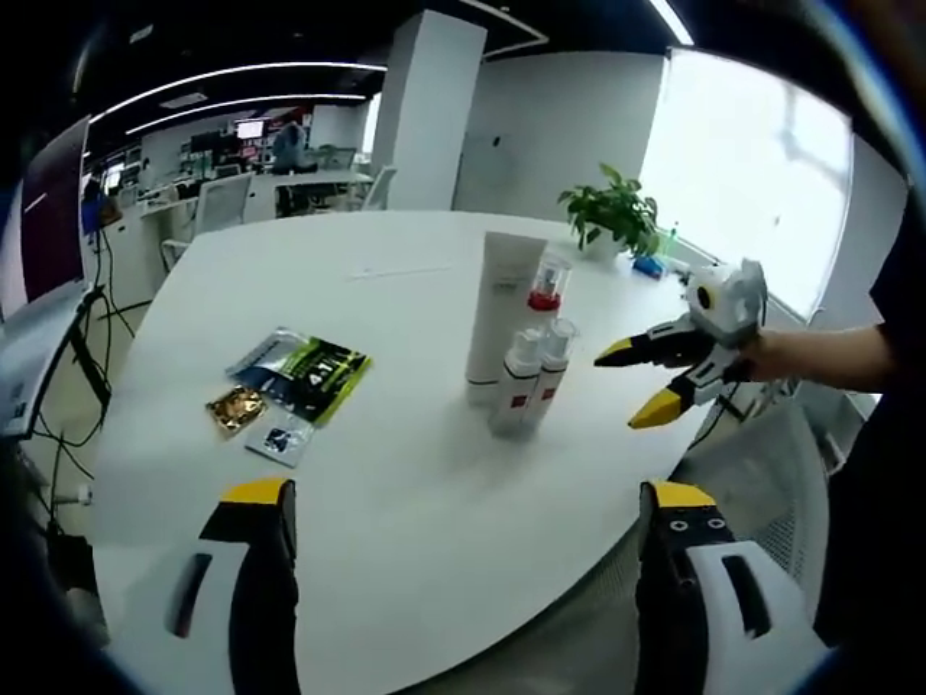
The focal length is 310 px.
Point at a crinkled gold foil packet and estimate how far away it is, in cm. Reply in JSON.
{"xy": [242, 404], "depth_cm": 26.1}
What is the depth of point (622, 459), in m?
0.301
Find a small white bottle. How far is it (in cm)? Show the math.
Pixel: (523, 361)
Opposite edges: (501, 378), (535, 386)
Size in the image = √((535 − 501)² + (386 − 378)²) = 35 px
Physical size ≈ 3.2 cm
Distance = focal length × physical size / size in the image = 310 × 3.2 / 35 = 28.3 cm
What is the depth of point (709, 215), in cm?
159.3
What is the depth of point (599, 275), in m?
0.874
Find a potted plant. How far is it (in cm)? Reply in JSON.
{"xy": [612, 220], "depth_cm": 88.5}
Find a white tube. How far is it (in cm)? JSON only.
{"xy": [510, 257], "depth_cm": 24.8}
